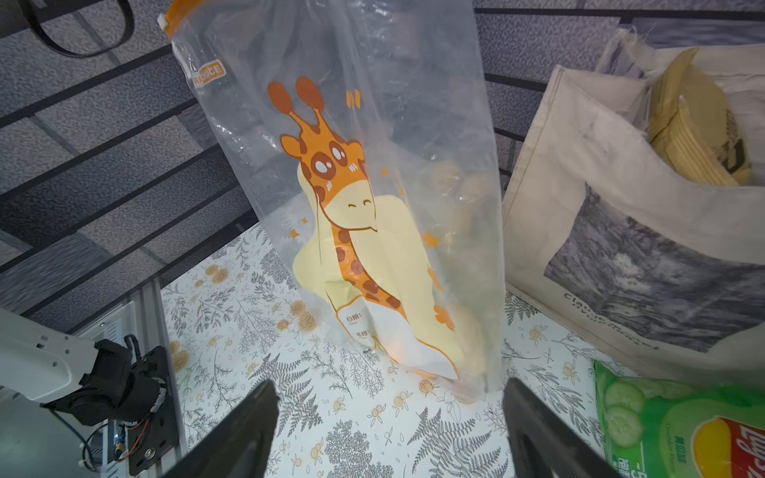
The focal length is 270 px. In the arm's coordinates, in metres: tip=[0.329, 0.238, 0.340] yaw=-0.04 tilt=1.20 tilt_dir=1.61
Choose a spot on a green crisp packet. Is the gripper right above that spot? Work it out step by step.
Green crisp packet: at (678, 430)
Where the gripper would land: (440, 467)
Gap right in the image ~ 0.225 m
Gap up in the image ~ 0.017 m
Image right, in the arm's axes = (cos(yaw), sin(yaw)) = (cos(-0.04), sin(-0.04)) = (0.999, -0.040)
Image up, in the arm's axes = (-sin(yaw), cos(yaw)) = (0.040, 0.999)
Move = gap right * image right + gap up * image up = 0.225 * (0.999, -0.040) + 0.017 * (0.040, 0.999) = (0.225, 0.008) m
Target = tip + move = (0.329, 0.238) + (0.225, 0.008) = (0.554, 0.246) m
Length of the move = sqrt(0.225**2 + 0.008**2) = 0.225 m
Lined up (within 0.02 m)? 0.225 >= 0.02, so no
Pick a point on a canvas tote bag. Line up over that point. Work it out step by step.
Canvas tote bag: at (636, 249)
Where the gripper would land: (440, 467)
Gap right in the image ~ 0.202 m
Gap up in the image ~ 0.130 m
Image right, in the arm's axes = (cos(yaw), sin(yaw)) = (cos(-0.04), sin(-0.04)) = (0.999, -0.040)
Image up, in the arm's axes = (-sin(yaw), cos(yaw)) = (0.040, 0.999)
Move = gap right * image right + gap up * image up = 0.202 * (0.999, -0.040) + 0.130 * (0.040, 0.999) = (0.207, 0.122) m
Target = tip + move = (0.329, 0.238) + (0.207, 0.122) = (0.536, 0.360) m
Length of the move = sqrt(0.207**2 + 0.122**2) = 0.240 m
Lined up to begin with (within 0.02 m)? 0.240 >= 0.02, so no
